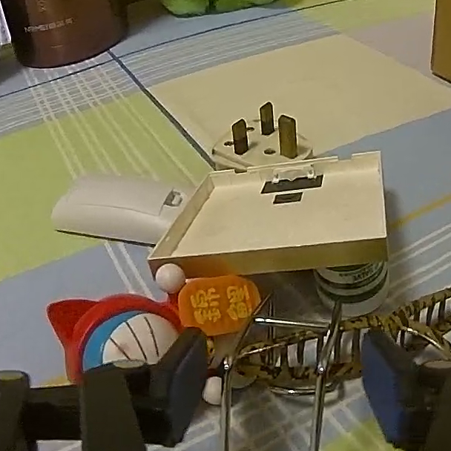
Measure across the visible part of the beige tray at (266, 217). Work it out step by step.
Physical size ≈ 8.9 cm
Edge pixels: (169, 228), (384, 206)
Size in the image = √((384 − 169)² + (228 − 206)²) = 216 px
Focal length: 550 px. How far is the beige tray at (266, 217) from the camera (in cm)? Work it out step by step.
Depth = focal length × physical size / size in the image = 550 × 8.9 / 216 = 22.7 cm
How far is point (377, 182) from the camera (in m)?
0.23
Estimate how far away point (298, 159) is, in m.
0.28
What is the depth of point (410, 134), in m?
0.33
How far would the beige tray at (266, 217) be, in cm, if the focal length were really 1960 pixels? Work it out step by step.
Depth = focal length × physical size / size in the image = 1960 × 8.9 / 216 = 80.8 cm
